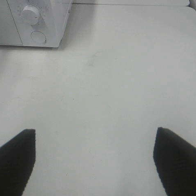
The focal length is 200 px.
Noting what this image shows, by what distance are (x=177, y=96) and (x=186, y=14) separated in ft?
1.12

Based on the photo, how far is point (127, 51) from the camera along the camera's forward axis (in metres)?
0.53

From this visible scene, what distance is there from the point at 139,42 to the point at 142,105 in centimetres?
21.2

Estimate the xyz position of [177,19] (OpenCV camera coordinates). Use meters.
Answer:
(0.241, -0.240, 0.621)

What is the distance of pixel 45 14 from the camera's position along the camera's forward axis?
44.4 cm

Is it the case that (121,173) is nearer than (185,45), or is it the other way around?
(121,173)

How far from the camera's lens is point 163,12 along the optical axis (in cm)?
64.5

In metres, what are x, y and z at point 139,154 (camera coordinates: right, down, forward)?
(0.073, 0.098, 0.363)

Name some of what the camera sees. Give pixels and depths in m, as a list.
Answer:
- microwave [52, 17]: 0.447 m

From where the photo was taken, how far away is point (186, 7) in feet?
2.19

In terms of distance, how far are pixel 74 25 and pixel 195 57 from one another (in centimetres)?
34.3

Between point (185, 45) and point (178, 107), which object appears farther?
point (185, 45)

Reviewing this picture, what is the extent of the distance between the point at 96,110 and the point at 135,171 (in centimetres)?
13.6

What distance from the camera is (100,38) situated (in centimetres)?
56.3

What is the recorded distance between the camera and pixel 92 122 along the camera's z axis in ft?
1.31

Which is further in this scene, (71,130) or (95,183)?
(71,130)

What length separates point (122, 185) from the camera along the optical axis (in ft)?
1.09

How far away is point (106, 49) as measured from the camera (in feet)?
1.75
